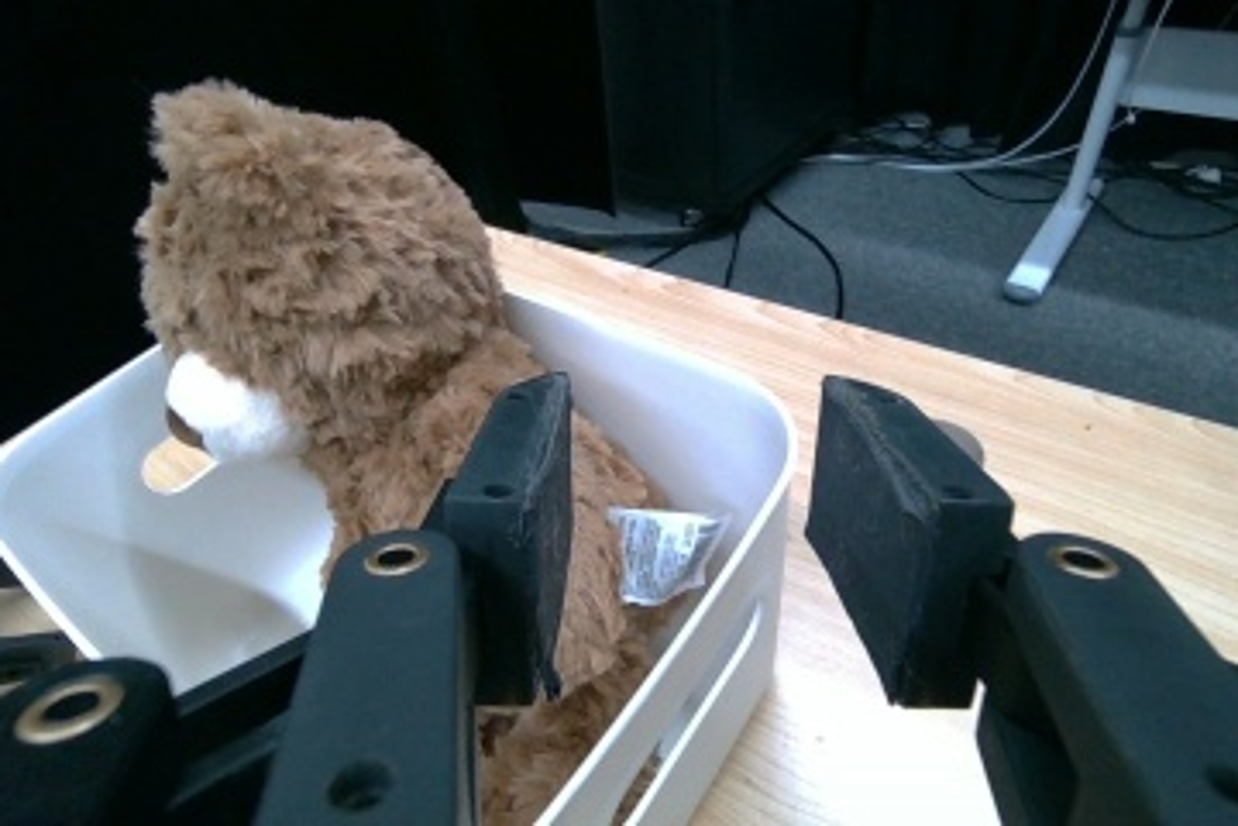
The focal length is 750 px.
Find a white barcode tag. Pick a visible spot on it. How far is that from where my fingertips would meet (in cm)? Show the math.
Where the fingertips would meet: at (693, 456), depth ≈ 11.2 cm
White barcode tag: at (668, 542), depth ≈ 27.1 cm
Forward = object depth − fingertip depth = 27.1 − 11.2 = 15.9 cm
Right of the fingertips ≈ 0.4 cm
Down from the fingertips ≈ 4.0 cm
Total distance = √(forward² + right² + down²) = √(15.9² + 0.4² + 4.0²) = 16.4 cm
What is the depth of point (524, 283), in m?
0.57
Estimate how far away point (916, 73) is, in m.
1.88
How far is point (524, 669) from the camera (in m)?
0.08
